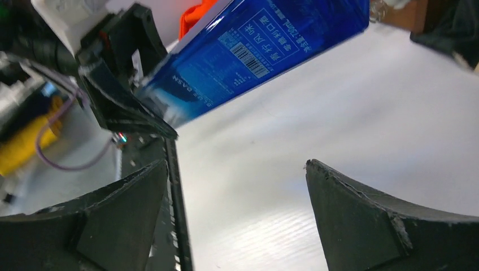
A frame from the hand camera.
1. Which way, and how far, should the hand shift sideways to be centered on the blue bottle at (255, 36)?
right 1.2 cm
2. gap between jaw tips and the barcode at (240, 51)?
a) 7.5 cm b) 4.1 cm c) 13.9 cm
a)
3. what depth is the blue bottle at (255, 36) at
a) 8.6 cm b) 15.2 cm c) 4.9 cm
b)
